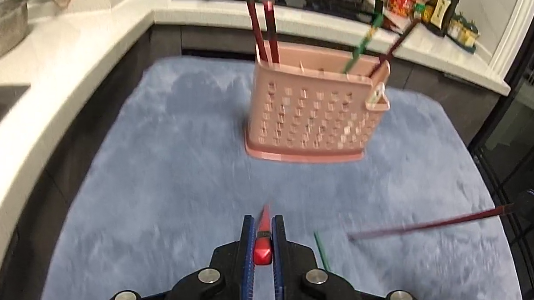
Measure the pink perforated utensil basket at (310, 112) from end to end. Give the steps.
True size: about 16.4 cm
Endpoints: (311, 162), (328, 48)
Apparent size = sqrt((328 - 311)^2 + (162 - 48)^2) = 115 px
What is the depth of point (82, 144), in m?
0.418
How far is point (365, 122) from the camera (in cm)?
35.8
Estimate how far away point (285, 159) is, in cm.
39.3
